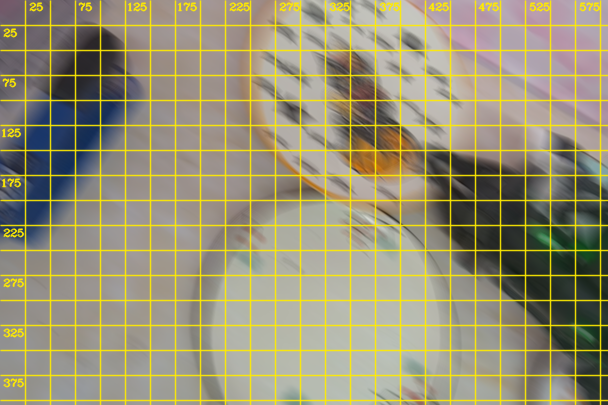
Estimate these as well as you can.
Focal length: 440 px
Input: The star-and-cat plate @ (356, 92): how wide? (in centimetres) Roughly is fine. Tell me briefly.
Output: Something like 19 cm.
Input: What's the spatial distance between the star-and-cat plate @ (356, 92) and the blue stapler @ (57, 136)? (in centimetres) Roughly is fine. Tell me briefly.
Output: Straight line: 25 cm.
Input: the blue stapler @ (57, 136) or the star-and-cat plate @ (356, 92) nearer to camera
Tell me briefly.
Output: The blue stapler, it seems.
